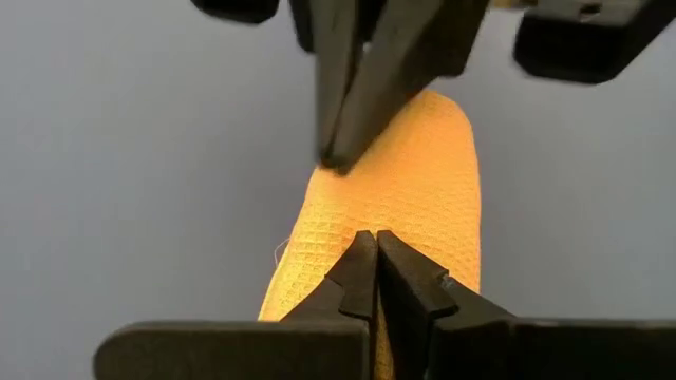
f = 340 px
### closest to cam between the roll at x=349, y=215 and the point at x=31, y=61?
The roll at x=349, y=215.

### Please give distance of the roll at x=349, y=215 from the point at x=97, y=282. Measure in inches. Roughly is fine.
5 in.

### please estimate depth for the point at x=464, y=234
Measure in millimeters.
114 mm.

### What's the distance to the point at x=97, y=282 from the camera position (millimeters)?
143 mm.

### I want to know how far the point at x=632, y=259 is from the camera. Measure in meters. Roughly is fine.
0.17 m.

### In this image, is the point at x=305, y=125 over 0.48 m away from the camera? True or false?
False.

